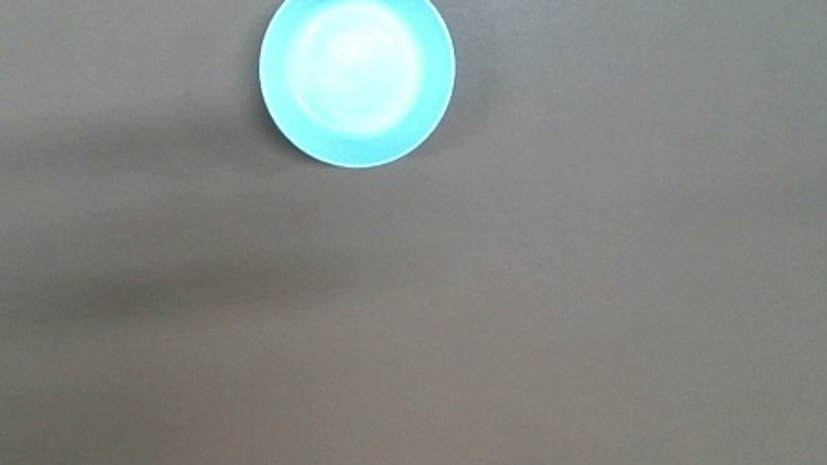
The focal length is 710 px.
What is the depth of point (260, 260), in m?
0.50
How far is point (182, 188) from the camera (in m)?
0.49
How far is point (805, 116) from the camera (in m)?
0.50
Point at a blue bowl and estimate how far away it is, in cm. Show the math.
Position in the image: (355, 56)
Opposite edges: (260, 68), (454, 68)
Apparent size = 454 - 260 = 194 px
Actual size ≈ 12.3 cm
Depth = focal length · actual size / apparent size = 710 · 12.3 / 194 = 45.0 cm
